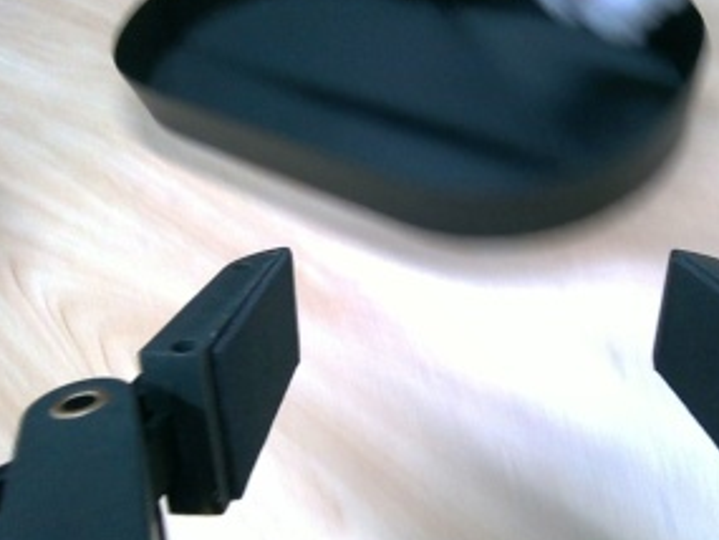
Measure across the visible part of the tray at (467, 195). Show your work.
Actual size ≈ 24.0 cm
Edge pixels: (142, 98), (687, 98)
Apparent size = 687 − 142 = 545 px
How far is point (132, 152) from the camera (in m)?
0.27
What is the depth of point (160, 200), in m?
0.25
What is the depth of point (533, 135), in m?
0.23
